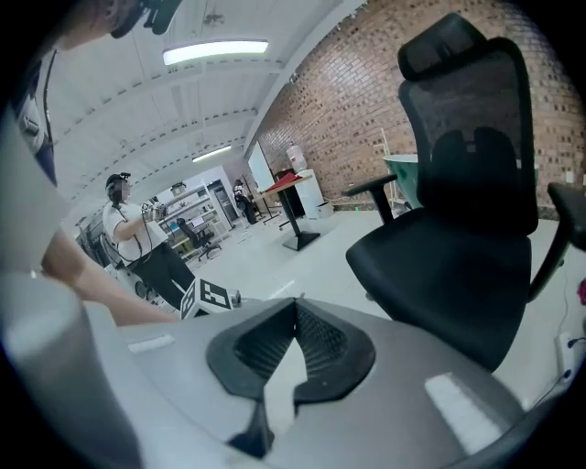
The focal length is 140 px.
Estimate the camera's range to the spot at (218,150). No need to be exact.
3.3 meters

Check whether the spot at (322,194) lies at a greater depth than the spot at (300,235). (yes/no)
Yes

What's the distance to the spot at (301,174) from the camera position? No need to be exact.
2.2 meters

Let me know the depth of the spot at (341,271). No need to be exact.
1.0 meters

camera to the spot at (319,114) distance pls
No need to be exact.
1.7 meters

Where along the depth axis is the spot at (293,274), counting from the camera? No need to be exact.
1.2 meters

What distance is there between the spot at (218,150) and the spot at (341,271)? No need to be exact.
4.3 meters

